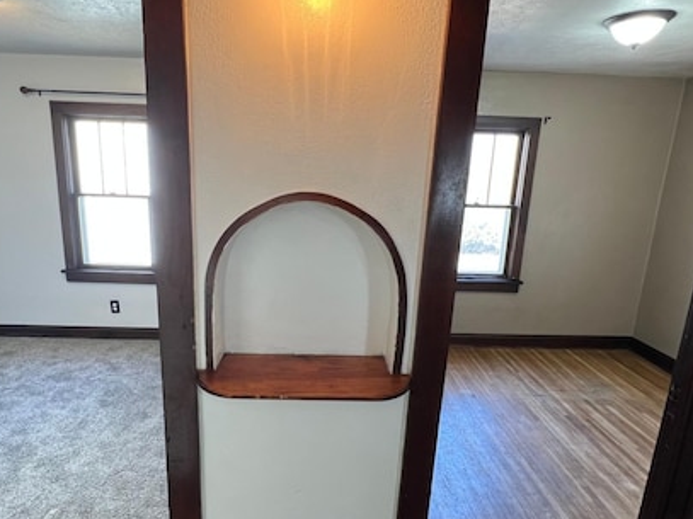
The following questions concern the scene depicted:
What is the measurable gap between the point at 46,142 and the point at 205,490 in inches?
138

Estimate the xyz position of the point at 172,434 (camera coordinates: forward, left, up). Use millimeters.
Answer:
(1124, 459, -463)

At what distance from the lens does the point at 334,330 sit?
4.16ft

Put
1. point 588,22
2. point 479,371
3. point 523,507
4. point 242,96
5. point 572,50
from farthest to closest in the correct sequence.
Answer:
point 479,371 → point 572,50 → point 588,22 → point 523,507 → point 242,96

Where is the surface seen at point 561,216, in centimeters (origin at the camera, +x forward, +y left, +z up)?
(402, -188, 36)

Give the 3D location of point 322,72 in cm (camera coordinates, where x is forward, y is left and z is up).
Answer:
(101, 6, 42)

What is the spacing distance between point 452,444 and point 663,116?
3301mm

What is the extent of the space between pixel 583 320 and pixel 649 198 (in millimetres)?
1205

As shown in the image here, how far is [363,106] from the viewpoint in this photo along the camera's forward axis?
103 centimetres

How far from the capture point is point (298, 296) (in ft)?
4.04

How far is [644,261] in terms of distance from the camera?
4.13 m

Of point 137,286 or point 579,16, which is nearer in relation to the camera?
point 579,16

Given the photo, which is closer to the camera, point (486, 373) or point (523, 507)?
point (523, 507)

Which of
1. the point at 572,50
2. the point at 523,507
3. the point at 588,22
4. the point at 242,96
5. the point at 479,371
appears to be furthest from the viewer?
the point at 479,371

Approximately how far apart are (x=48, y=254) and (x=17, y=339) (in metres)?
0.81

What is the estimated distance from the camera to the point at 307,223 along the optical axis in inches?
46.5

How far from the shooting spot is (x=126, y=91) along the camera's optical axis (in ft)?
11.5

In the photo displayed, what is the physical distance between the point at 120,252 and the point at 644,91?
4.66 m

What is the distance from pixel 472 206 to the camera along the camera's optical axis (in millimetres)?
4069

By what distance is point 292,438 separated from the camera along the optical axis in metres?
1.16

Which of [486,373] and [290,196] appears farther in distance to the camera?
[486,373]

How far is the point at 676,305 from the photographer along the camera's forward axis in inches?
149

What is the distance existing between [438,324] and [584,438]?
227cm
